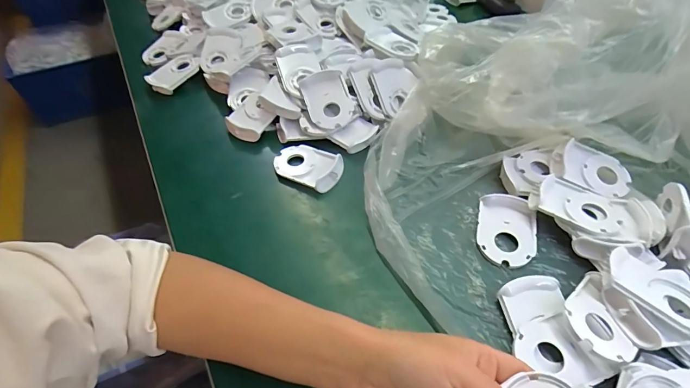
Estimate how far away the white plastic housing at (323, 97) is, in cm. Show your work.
Edge pixels: (315, 73), (341, 128)
Physical size ≈ 8.0 cm
Size in pixels = √((341 − 315)² + (128 − 73)²) = 61 px
Focal length ≈ 370 px
Depth = focal length × physical size / size in pixels = 370 × 8.0 / 61 = 48.5 cm
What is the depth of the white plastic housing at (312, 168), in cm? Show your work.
Edge pixels: (280, 151), (341, 176)
Physical size ≈ 8.1 cm
Size in pixels = √((341 − 280)² + (176 − 151)²) = 66 px
Depth = focal length × physical size / size in pixels = 370 × 8.1 / 66 = 45.4 cm
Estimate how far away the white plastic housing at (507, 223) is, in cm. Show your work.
Edge pixels: (509, 194), (509, 268)
Physical size ≈ 7.6 cm
Size in pixels = 268 − 194 = 74 px
Depth = focal length × physical size / size in pixels = 370 × 7.6 / 74 = 38.0 cm
